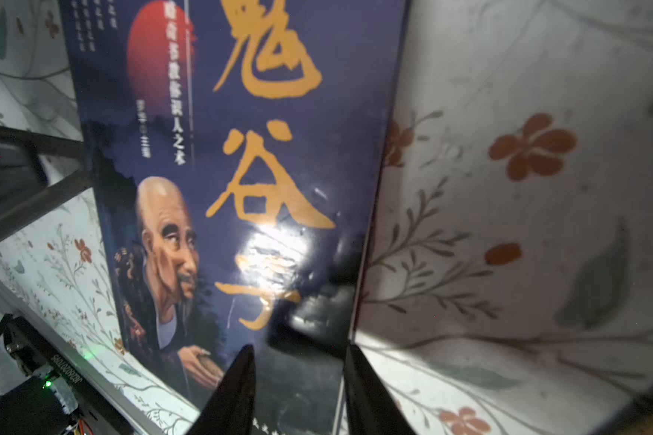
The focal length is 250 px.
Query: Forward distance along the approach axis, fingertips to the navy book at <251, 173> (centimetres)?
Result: 2.1 centimetres
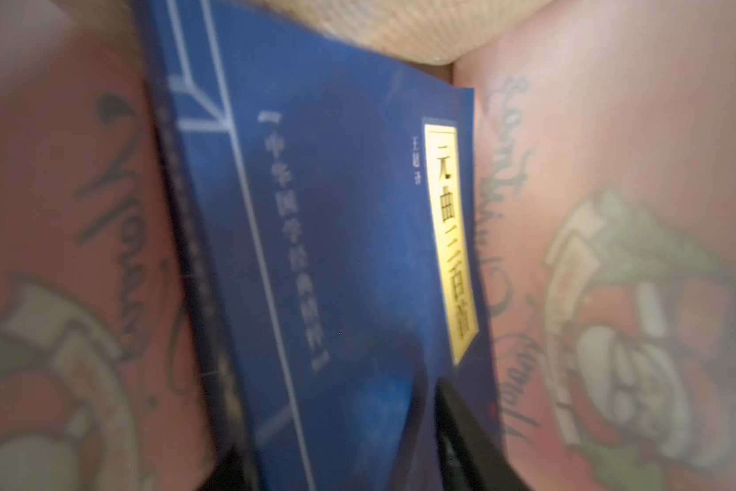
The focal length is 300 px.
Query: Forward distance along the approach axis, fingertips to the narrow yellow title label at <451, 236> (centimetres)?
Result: 3.9 centimetres
